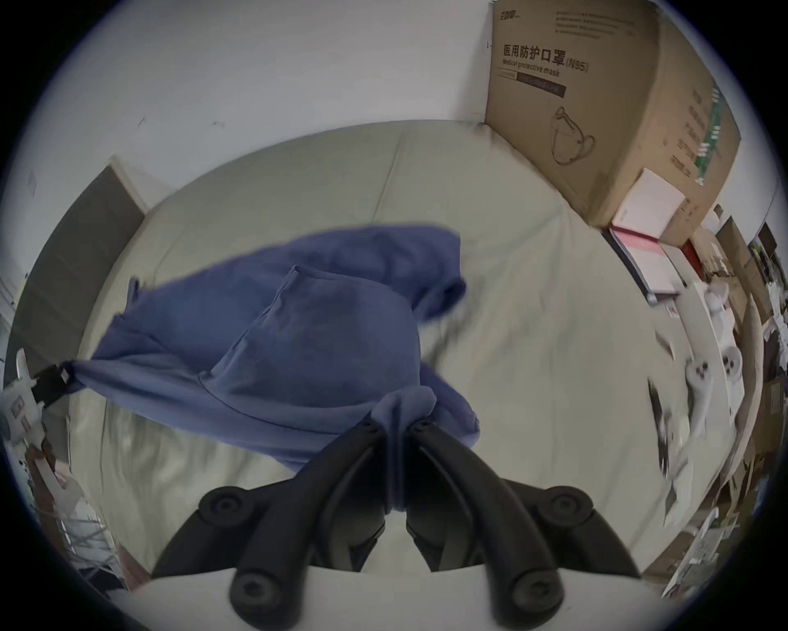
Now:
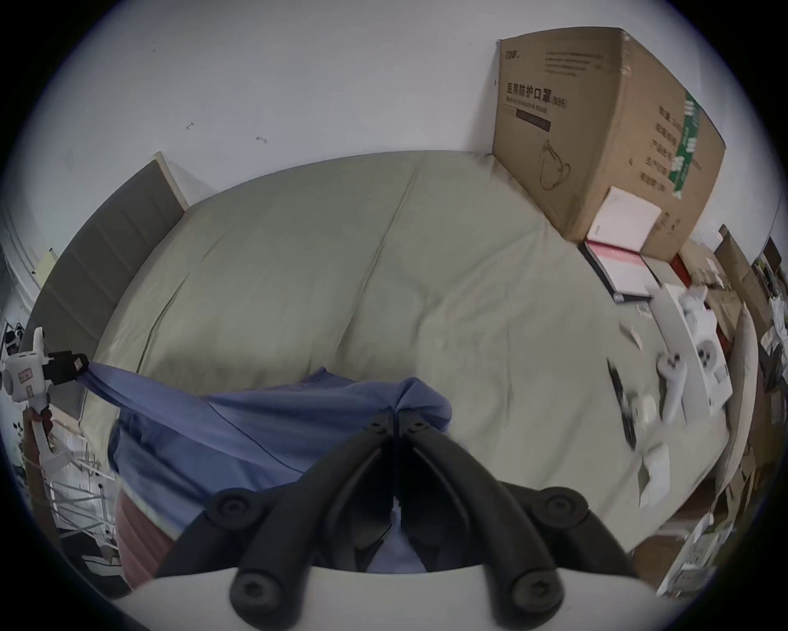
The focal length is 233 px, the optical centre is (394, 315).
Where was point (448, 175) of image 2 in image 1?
[442, 146]
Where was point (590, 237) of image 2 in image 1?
[615, 223]
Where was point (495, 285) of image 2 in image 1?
[528, 293]
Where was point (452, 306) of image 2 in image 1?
[478, 330]
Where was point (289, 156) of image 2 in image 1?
[252, 139]
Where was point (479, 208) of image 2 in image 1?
[487, 184]
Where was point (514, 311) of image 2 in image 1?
[555, 330]
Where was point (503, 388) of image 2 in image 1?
[549, 441]
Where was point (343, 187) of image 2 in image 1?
[313, 167]
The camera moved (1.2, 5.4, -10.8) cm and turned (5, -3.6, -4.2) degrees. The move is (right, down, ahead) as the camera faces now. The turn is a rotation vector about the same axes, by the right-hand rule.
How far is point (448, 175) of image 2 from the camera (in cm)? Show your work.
In image 1: (442, 146)
Lens distortion: too large to triangulate
Depth by eye ~ 58.3 cm
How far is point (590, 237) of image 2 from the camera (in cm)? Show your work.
In image 1: (615, 223)
Lens distortion: too large to triangulate
Depth by eye ~ 38.2 cm
